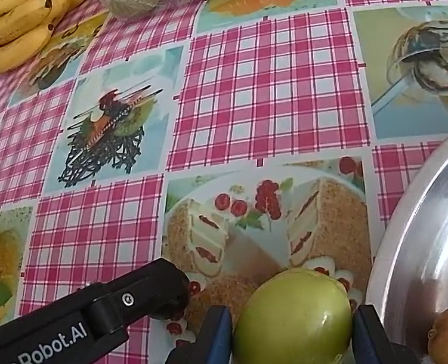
Comparing the green fruit near (290,340) with pixel (50,165), the object at greater depth is pixel (50,165).
In camera coordinates, pixel (54,0) has a depth of 0.39m.
In this photo, of pixel (396,267) and pixel (426,125), the one closer to the camera is pixel (396,267).
The range from the camera to pixel (408,49) is 0.21m.
The range from the camera to pixel (222,87) is 0.25m.
The actual distance between the green fruit near (290,340) and pixel (222,87) is close to 0.18m.
Seen from the camera, pixel (349,116) lies at a depth of 0.20m.
